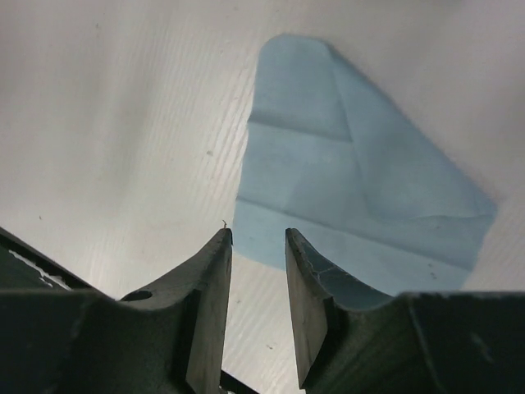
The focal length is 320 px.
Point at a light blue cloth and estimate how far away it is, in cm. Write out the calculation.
Location: (340, 168)
Edge pixels: (248, 142), (489, 199)
Size in pixels = √((489 - 248)² + (199 - 142)²) = 248 px
Actual size ≈ 13.0 cm
Depth = focal length · actual size / size in pixels = 320 · 13.0 / 248 = 16.8 cm
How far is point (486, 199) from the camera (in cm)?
16.0
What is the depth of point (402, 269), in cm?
18.2
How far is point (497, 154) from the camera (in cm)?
15.3
